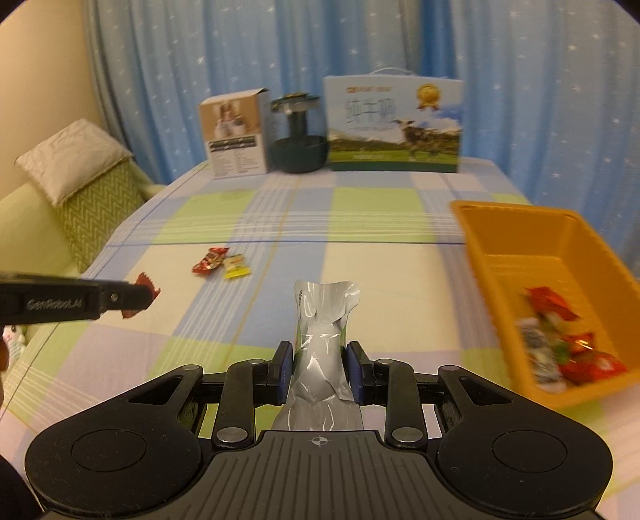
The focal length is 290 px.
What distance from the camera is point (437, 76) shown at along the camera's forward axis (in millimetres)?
621

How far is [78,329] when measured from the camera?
30.2 centimetres

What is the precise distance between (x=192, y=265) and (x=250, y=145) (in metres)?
0.327

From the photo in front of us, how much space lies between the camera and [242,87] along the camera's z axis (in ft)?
2.737

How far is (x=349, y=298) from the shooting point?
6.45 inches

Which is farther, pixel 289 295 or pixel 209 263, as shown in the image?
pixel 209 263

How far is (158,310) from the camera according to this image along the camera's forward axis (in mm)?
323

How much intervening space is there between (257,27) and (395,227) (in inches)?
31.33

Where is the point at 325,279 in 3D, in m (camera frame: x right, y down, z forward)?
(0.008, 0.003, 0.341)

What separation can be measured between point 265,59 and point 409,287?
841mm

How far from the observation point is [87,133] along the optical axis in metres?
0.908

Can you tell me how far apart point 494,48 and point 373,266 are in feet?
2.188

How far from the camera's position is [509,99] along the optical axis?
54.0cm

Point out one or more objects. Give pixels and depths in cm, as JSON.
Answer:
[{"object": "cushion", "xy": [76, 187], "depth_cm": 84.3}, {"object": "silver snack pouch", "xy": [322, 344], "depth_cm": 13.6}, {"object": "orange basket", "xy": [516, 235], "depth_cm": 32.6}]

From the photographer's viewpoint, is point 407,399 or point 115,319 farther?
point 115,319

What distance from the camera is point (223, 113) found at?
0.534m

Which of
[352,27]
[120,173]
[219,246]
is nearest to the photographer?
[219,246]

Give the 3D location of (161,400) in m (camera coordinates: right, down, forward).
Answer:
(-0.045, 0.036, 0.073)
